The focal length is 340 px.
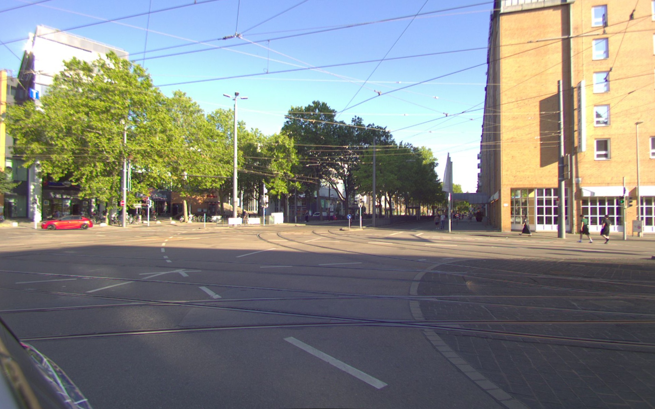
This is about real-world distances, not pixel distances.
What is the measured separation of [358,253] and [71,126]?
38.6 metres

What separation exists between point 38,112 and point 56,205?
27469mm

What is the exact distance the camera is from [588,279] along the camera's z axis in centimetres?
826

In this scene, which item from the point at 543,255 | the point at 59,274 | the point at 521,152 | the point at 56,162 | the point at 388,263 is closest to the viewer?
the point at 59,274

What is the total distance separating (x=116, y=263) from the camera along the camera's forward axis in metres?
10.4

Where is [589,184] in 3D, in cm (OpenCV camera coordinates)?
(2218, -150, 2829)

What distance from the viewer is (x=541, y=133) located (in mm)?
29591

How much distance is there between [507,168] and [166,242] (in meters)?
28.0

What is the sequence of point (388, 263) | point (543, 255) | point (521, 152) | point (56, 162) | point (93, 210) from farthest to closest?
1. point (93, 210)
2. point (56, 162)
3. point (521, 152)
4. point (543, 255)
5. point (388, 263)

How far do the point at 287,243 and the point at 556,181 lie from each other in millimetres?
24882

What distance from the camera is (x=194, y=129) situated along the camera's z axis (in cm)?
5427

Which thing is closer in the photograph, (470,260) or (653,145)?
(470,260)

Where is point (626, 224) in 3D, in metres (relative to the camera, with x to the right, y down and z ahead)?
(21.83, 1.44, 24.45)

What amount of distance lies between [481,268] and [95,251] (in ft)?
46.7

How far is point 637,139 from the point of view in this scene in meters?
27.5

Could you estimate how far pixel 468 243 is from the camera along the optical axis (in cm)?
1941

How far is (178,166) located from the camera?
176 feet

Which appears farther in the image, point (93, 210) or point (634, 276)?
point (93, 210)

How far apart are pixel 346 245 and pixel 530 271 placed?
9162 millimetres

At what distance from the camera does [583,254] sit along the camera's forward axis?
14.3 m

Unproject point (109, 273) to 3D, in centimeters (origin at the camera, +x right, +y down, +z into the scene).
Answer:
(-547, 176, 875)

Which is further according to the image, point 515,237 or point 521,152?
point 521,152

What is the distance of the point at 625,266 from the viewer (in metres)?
10.5
